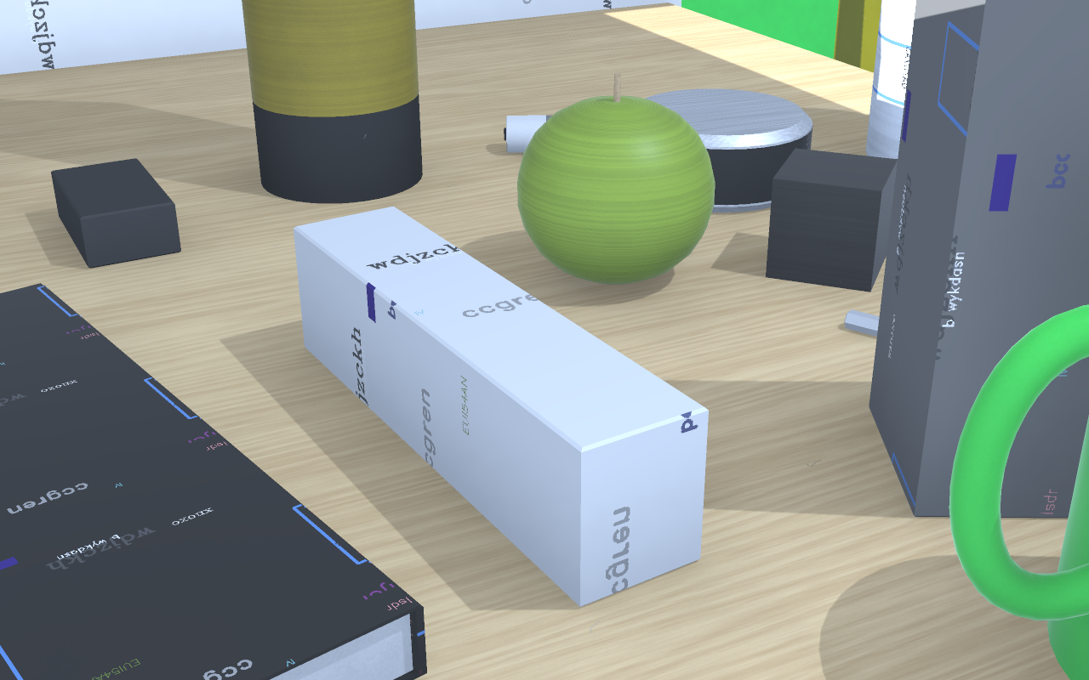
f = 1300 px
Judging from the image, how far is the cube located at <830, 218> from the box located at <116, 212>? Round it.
About 28 centimetres.
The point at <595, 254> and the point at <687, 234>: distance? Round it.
About 4 centimetres.
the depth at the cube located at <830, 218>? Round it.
About 49 centimetres.
